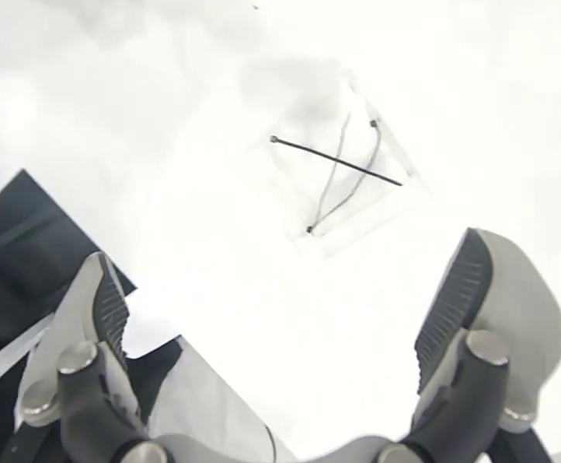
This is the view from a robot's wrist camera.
Query: distance camera the spot at pixel column 371, row 262
Result: 10.8 inches
Query: Quick check: how far is the spot at pixel column 396, row 281 from the spot at pixel column 371, row 262?
Result: 1.0 inches
Query: How distant is the spot at pixel column 308, row 284 from the spot at pixel column 153, row 14?
Result: 9.0 inches
Query: Range to the spot at pixel column 517, row 429?
Result: 2.7 inches
Query: What depth does the camera see the spot at pixel column 396, row 281 at?
Result: 10.9 inches
